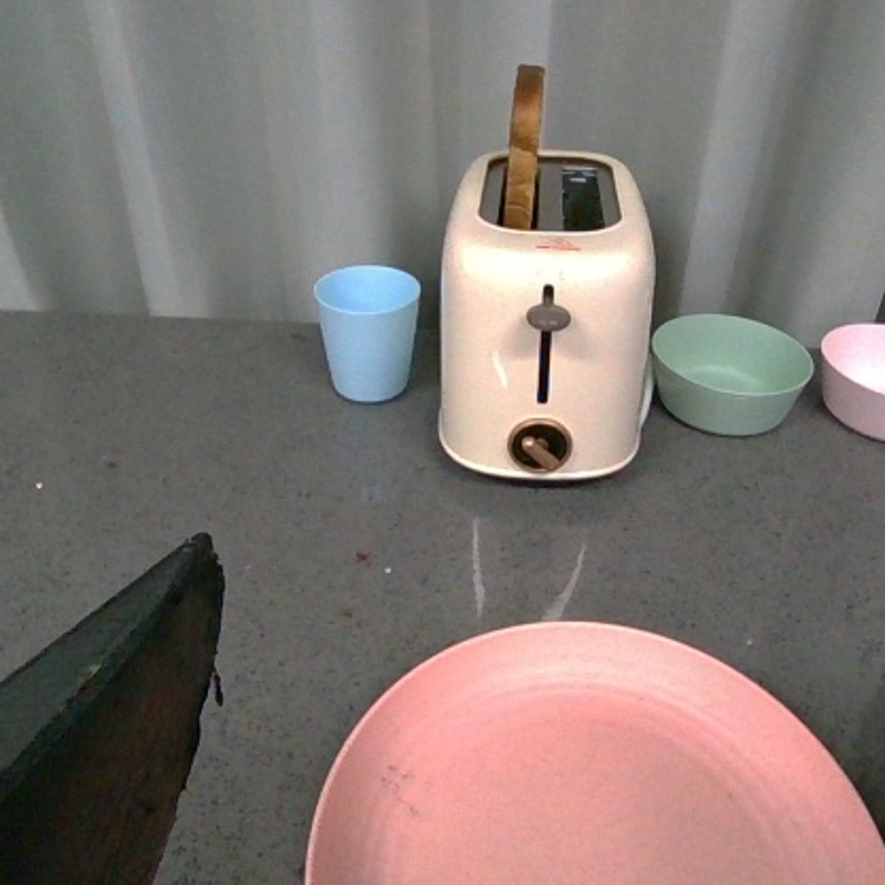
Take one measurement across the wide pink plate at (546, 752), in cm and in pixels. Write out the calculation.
Actual size ≈ 21.3 cm
Opposite edges: (340, 753), (828, 753)
Size in pixels = 828 - 340 = 488 px
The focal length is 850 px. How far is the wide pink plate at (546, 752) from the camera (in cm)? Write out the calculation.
Depth = focal length * actual size / size in pixels = 850 * 21.3 / 488 = 37.1 cm
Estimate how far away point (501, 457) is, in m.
0.539
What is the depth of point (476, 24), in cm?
62.7
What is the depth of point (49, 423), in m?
0.609
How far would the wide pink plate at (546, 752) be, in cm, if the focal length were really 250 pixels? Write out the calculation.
Depth = focal length * actual size / size in pixels = 250 * 21.3 / 488 = 10.9 cm
